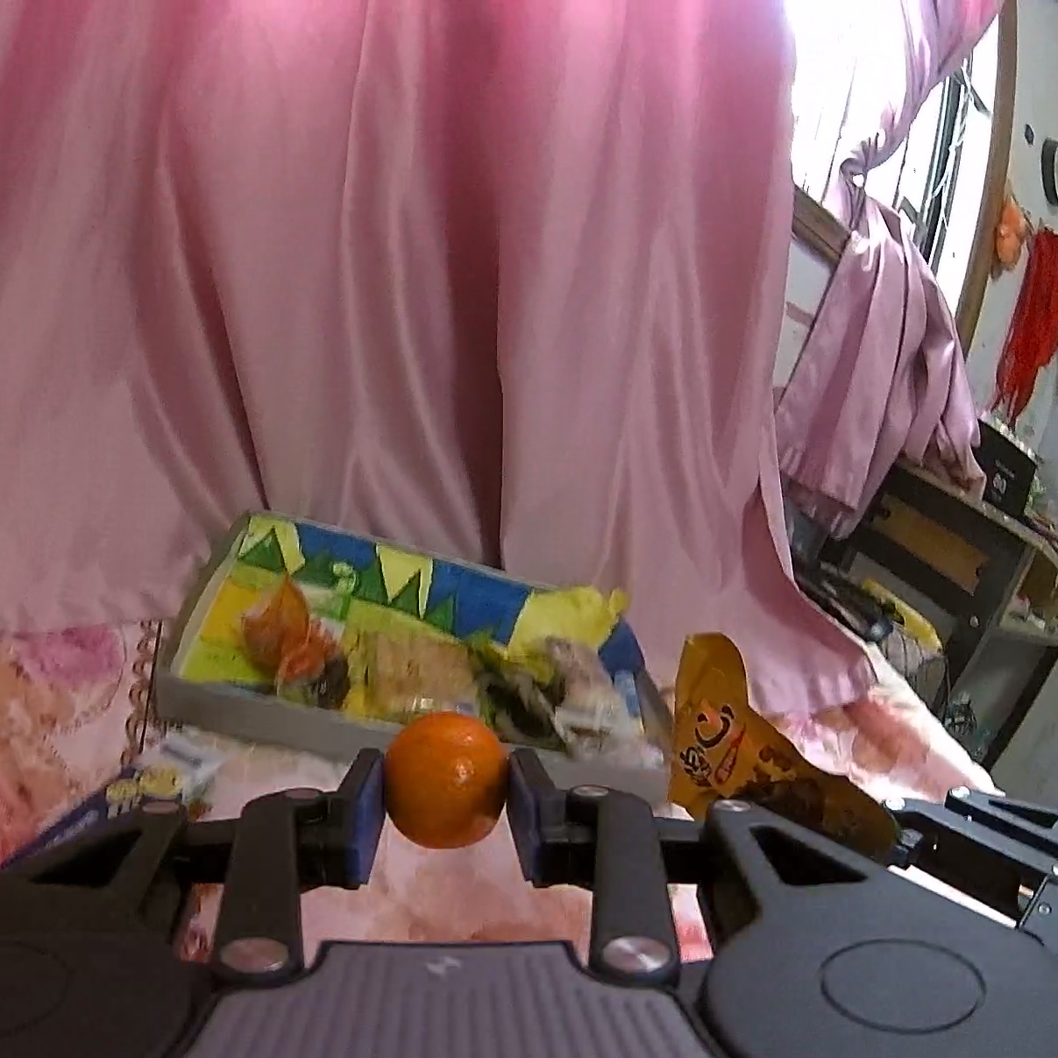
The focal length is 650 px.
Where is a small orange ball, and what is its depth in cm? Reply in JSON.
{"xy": [443, 769], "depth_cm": 13.6}
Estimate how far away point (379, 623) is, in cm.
52.4
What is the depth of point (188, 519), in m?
0.523
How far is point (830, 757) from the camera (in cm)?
51.2
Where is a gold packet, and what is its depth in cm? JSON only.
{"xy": [731, 753], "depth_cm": 20.0}
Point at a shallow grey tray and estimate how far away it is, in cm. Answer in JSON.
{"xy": [230, 710], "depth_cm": 36.1}
